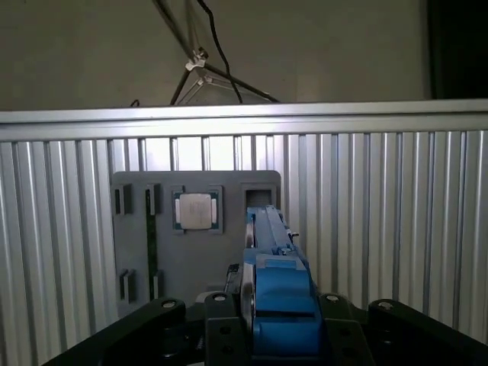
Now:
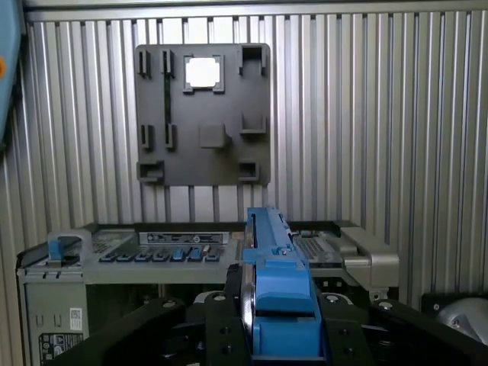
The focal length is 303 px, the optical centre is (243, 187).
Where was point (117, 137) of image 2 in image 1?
[90, 281]
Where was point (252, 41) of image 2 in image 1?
[259, 168]
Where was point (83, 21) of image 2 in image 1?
[47, 141]
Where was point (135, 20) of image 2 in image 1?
[111, 139]
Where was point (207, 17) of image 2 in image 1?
[201, 136]
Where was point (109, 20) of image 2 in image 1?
[79, 140]
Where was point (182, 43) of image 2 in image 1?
[171, 169]
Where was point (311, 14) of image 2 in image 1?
[332, 132]
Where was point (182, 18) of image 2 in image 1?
[170, 137]
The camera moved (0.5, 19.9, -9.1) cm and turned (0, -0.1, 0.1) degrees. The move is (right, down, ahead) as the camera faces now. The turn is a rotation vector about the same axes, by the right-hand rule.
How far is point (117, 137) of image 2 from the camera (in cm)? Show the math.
In image 1: (90, 281)
Lens distortion: small
Corrected for the turn = (90, 281) rotated by (0, 0.1, -0.1) degrees = (91, 281)
Disparity in y = 281 - 137 = 144 px
Pixels from centre = 281 - 187 = 94 px
Depth = (focal length * move down - pixels from centre * move ahead) / disparity = (303 * 19.9 - 94 * (-9.1)) / 144 = (6029.7 - (-855.4)) / 144 = 6885.1 / 144 = 47.8 cm
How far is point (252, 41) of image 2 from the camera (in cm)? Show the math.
In image 1: (259, 168)
Lens distortion: small
Corrected for the turn = (259, 168) rotated by (0, 0.1, -0.1) degrees = (259, 168)
Disparity in y = 168 - 41 = 127 px
Pixels from centre = 168 - 187 = -19 px
Depth = (focal length * move down - pixels from centre * move ahead) / disparity = (303 * 19.9 - (-19) * (-9.1)) / 127 = (6029.7 - 172.9) / 127 = 5856.8 / 127 = 46.1 cm
